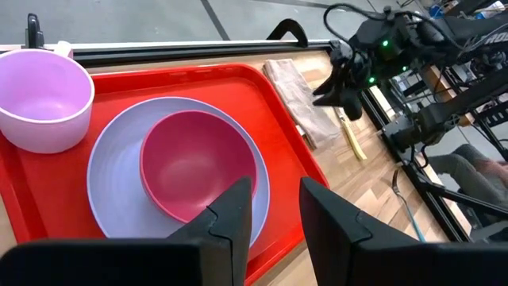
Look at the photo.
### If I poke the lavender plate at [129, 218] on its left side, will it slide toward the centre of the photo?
yes

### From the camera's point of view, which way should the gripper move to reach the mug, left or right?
left

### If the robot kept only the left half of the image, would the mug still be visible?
yes

